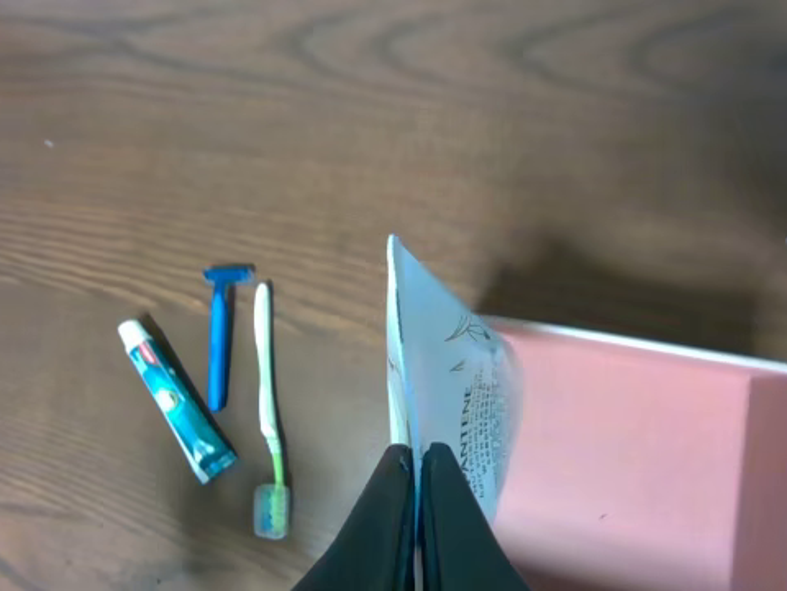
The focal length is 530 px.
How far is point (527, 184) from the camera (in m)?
0.399
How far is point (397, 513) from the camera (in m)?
0.068
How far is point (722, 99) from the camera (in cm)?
37.7
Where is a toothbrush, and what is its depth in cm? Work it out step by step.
Location: (271, 493)
Endpoints: (272, 286), (272, 539)
Size in pixels = 539 − 286 = 253 px
True size ≈ 19.0 cm
Distance = focal length × true size ÷ size in pixels = 530 × 19.0 ÷ 253 = 39.8 cm
